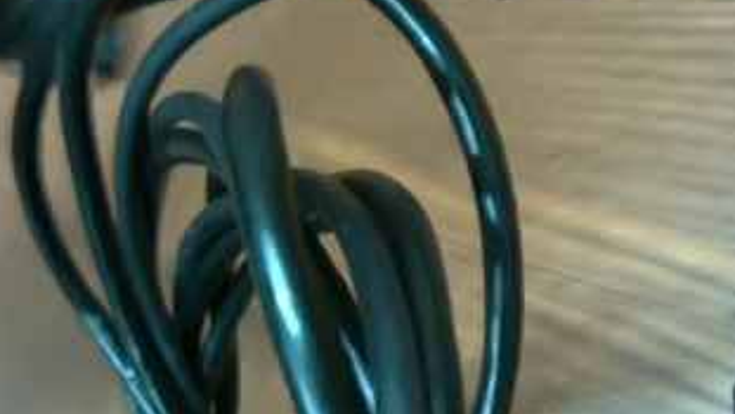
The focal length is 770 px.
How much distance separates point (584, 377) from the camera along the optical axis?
0.225m

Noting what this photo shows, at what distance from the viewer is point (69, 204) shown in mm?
375

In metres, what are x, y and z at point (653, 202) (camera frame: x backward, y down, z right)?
(-0.237, -0.001, 0.091)

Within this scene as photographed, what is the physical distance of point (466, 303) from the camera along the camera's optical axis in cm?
25.3

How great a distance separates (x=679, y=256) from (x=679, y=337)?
0.025m

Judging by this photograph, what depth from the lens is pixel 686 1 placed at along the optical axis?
26.1 centimetres

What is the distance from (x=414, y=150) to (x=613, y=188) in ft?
0.257

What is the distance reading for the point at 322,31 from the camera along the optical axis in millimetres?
341

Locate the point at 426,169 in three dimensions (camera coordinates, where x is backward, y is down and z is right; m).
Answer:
(-0.285, -0.013, 0.023)

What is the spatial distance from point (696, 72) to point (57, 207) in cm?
28.9

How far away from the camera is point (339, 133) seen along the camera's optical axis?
313 millimetres

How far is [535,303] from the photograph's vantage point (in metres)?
0.243

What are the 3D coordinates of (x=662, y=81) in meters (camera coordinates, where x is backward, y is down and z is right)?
(-0.253, -0.042, 0.099)

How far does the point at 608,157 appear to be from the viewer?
0.825 ft

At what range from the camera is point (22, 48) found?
15.7cm

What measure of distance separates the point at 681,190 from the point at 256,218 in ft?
0.613

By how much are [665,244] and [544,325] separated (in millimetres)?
45

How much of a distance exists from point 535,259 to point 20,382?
0.235 m
